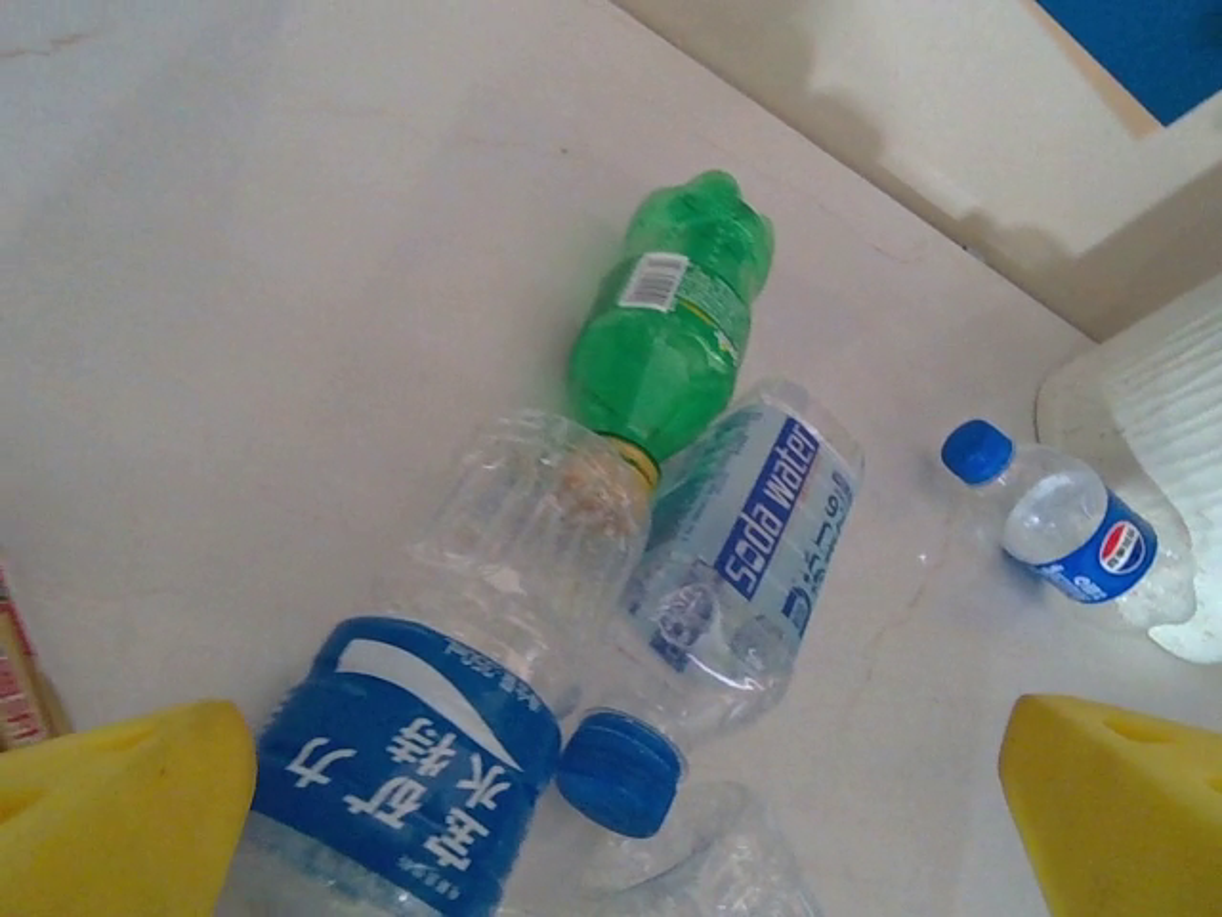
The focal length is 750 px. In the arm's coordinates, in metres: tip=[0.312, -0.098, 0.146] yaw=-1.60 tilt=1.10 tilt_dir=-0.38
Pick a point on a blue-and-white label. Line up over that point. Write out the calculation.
Blue-and-white label: at (409, 755)
Spot straight below the gripper: (427, 794)
Error right in the picture: about -0.004 m
Error up in the picture: about 0.007 m
Picture right, in the arm's axes = (cos(yaw), sin(yaw)) = (cos(-1.60), sin(-1.60)) = (-0.029, -1.000)
Picture up, in the arm's axes = (-sin(yaw), cos(yaw)) = (1.000, -0.029)
Move = error right * picture right + error up * picture up = -0.004 * (-0.029, -1.000) + 0.007 * (1.000, -0.029) = (0.007, 0.004) m
Target = tip + move = (0.312, -0.098) + (0.007, 0.004) = (0.319, -0.094) m
Length of the move = sqrt(0.007^2 + 0.004^2) = 0.008 m
Lined up to begin with (within 0.02 m)? 0.008 < 0.02, so yes
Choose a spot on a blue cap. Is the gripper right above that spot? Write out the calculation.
Blue cap: at (621, 768)
Spot straight below the gripper: (427, 794)
Error right in the picture: about 0.060 m
Error up in the picture: about 0.013 m
Picture right, in the arm's axes = (cos(yaw), sin(yaw)) = (cos(-1.60), sin(-1.60)) = (-0.029, -1.000)
Picture up, in the arm's axes = (-sin(yaw), cos(yaw)) = (1.000, -0.029)
Move = error right * picture right + error up * picture up = 0.060 * (-0.029, -1.000) + 0.013 * (1.000, -0.029) = (0.011, -0.060) m
Target = tip + move = (0.312, -0.098) + (0.011, -0.060) = (0.323, -0.158) m
Length of the move = sqrt(0.011^2 + (-0.060)^2) = 0.061 m
Lined up (within 0.02 m)? 0.061 >= 0.02, so no
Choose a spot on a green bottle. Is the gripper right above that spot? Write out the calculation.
Green bottle: at (659, 344)
Spot straight below the gripper: (427, 794)
Error right in the picture: about 0.065 m
Error up in the picture: about 0.142 m
Picture right, in the arm's axes = (cos(yaw), sin(yaw)) = (cos(-1.60), sin(-1.60)) = (-0.029, -1.000)
Picture up, in the arm's axes = (-sin(yaw), cos(yaw)) = (1.000, -0.029)
Move = error right * picture right + error up * picture up = 0.065 * (-0.029, -1.000) + 0.142 * (1.000, -0.029) = (0.140, -0.069) m
Target = tip + move = (0.312, -0.098) + (0.140, -0.069) = (0.452, -0.167) m
Length of the move = sqrt(0.140^2 + (-0.069)^2) = 0.156 m
Lined up (within 0.02 m)? 0.156 >= 0.02, so no
